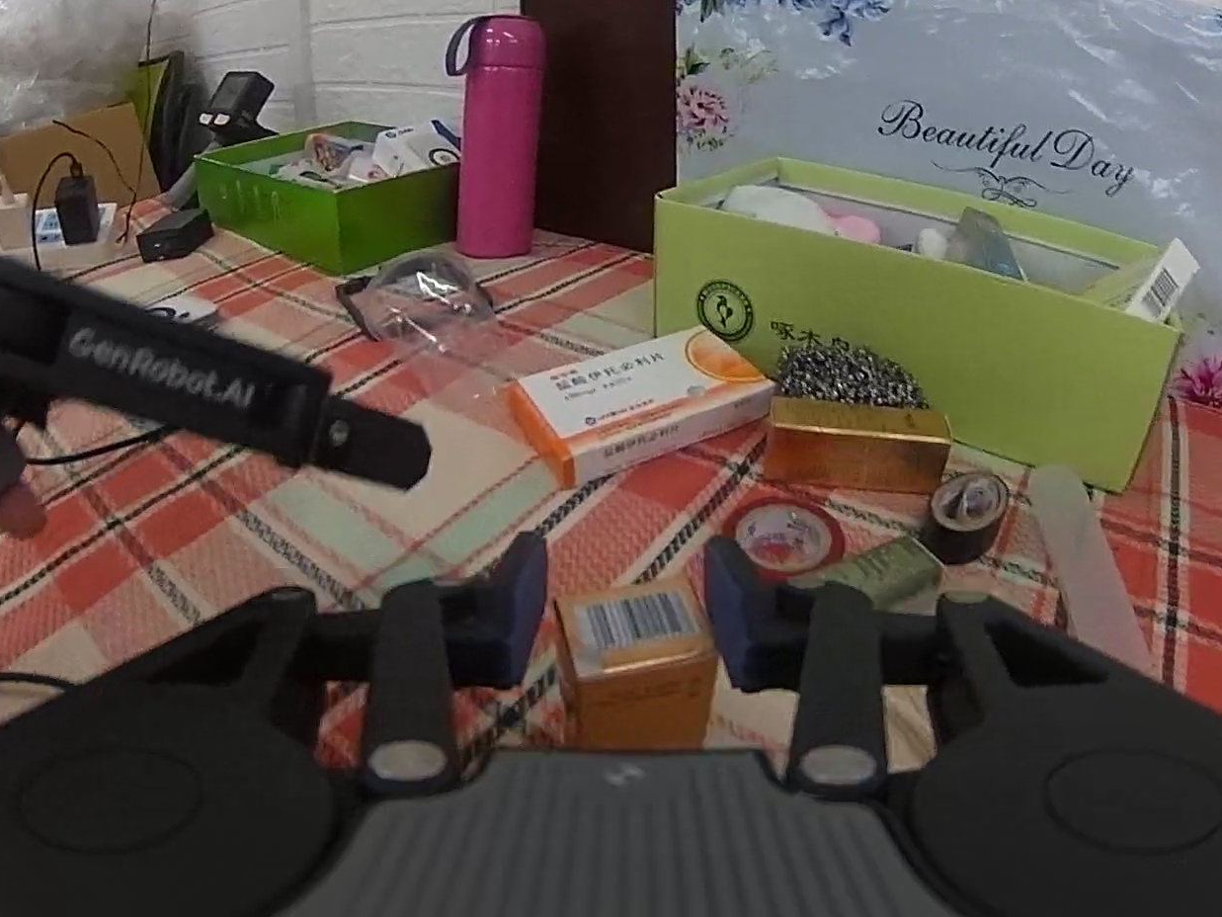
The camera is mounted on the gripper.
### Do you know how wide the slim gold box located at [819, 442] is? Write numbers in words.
four centimetres

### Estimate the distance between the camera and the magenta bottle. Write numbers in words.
fifty-three centimetres

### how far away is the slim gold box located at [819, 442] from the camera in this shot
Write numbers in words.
thirty centimetres

